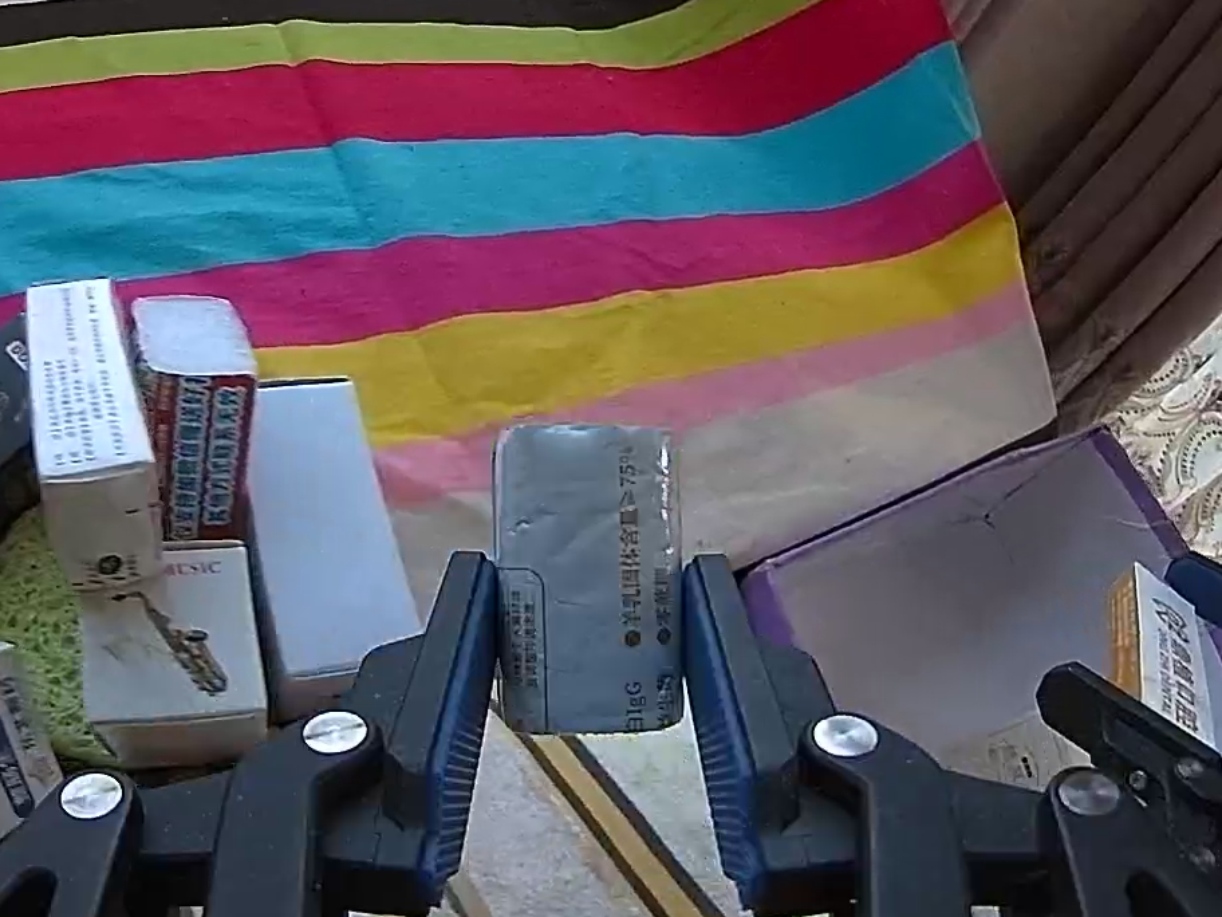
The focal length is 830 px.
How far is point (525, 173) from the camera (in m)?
0.383
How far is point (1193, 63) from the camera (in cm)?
75.9
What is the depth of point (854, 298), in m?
0.418
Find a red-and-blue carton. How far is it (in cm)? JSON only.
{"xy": [204, 433], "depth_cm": 17.8}
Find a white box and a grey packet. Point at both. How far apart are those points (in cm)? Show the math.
White box: pixel (331, 547), depth ≈ 19.6 cm
Grey packet: pixel (588, 574), depth ≈ 11.3 cm
Offset across the image ≈ 6.6 cm
Depth offset = 19.6 − 11.3 = 8.3 cm
Total distance = √(offset across the image² + depth offset²) = √(6.6² + 8.3²) = 10.6 cm
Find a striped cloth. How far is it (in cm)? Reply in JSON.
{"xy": [331, 132], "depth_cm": 35.2}
